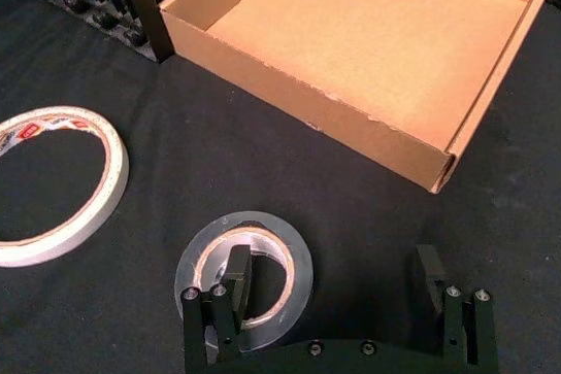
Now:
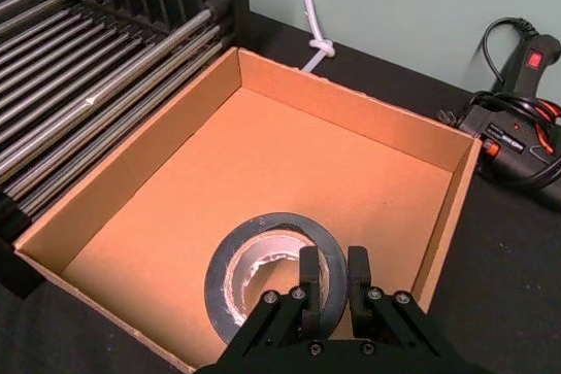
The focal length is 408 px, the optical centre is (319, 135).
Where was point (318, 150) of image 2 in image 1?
out of view
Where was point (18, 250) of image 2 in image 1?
[163, 10]
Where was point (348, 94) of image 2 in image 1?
out of view
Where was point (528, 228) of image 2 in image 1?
out of view
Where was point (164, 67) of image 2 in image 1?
out of view
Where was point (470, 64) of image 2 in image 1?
out of view
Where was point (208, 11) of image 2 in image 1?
out of view
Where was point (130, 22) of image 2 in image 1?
out of view
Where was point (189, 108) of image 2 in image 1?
out of view
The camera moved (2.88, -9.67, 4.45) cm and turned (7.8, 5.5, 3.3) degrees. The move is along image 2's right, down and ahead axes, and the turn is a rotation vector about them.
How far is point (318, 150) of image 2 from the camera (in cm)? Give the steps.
In image 1: out of view, so can't triangulate
Depth by eye ≈ 30.8 cm
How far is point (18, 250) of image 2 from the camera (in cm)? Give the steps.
In image 1: (163, 10)
Lens distortion: small
With the camera's turn undone = (163, 10) rotated by (-7.8, -5.5, -3.3) degrees = (116, 75)
Parallax in y = 75 - 250 = -175 px
Pixels from centre = 75 - 135 = -60 px
Depth = (focal length × move down - pixels from centre × move ahead) / parallax = (408 × (-9.67) - (-60) × 4.45) / (-175) = (-3945.36 - (-267)) / (-175) = -3678.36 / (-175) = 21.0 cm
